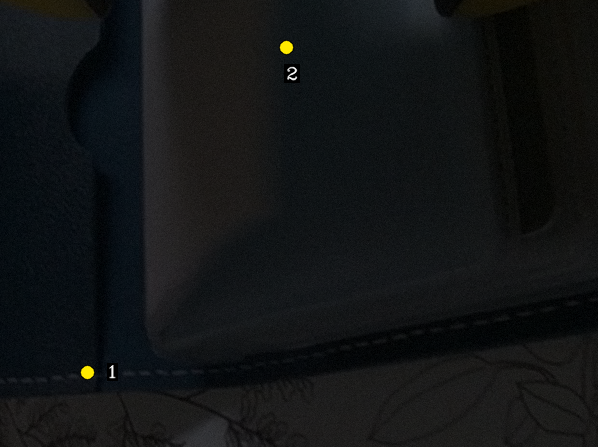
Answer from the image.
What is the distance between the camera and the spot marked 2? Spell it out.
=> four inches
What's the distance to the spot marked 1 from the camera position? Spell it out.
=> five inches
